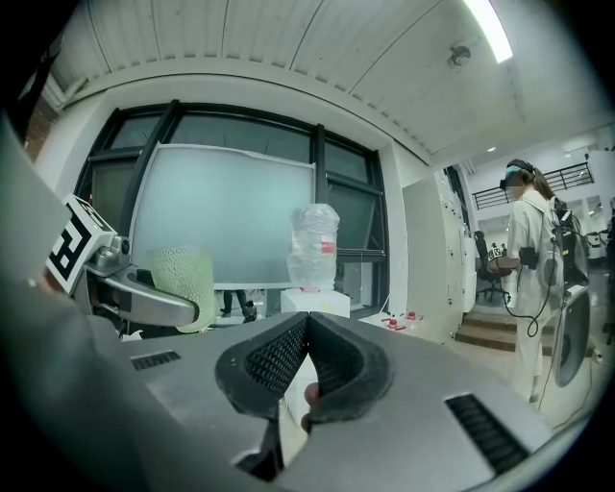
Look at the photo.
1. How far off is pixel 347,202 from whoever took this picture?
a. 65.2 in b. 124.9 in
a
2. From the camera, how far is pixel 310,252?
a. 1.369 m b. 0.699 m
b
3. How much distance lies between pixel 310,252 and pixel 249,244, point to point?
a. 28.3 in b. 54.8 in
a
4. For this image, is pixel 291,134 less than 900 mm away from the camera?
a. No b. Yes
a
